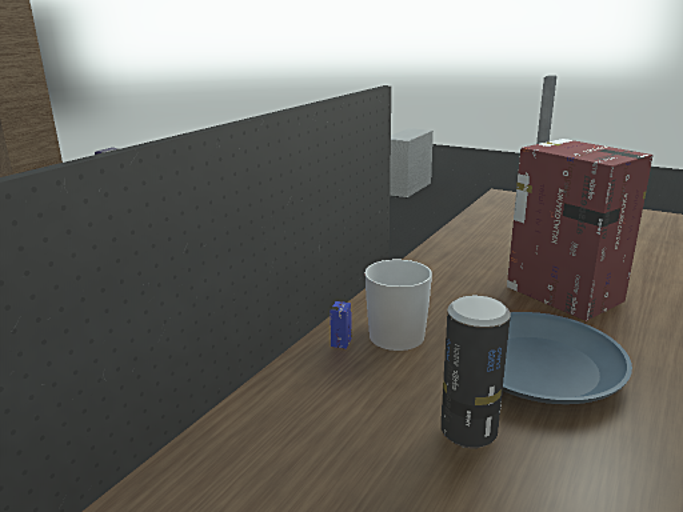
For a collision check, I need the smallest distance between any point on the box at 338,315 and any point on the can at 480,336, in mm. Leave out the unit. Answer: 164
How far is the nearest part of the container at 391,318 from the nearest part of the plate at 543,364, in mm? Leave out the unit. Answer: 46
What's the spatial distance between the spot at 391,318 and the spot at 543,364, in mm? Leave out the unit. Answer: 176
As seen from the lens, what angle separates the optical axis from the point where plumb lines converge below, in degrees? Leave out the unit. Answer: 67
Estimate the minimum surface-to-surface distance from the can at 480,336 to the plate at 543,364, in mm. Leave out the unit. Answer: 29
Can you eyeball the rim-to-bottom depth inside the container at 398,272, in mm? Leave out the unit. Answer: 83
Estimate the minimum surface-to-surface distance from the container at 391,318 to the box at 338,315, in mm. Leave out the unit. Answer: 19
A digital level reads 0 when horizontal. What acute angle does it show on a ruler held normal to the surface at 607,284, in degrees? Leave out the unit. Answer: 0
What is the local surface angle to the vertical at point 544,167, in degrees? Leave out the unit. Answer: 0
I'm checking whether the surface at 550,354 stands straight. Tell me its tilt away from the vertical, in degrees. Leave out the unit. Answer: 90
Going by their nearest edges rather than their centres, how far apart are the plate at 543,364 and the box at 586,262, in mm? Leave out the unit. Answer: 51
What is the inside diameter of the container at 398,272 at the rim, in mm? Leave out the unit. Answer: 75
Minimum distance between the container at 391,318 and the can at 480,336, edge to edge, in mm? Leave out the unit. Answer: 122
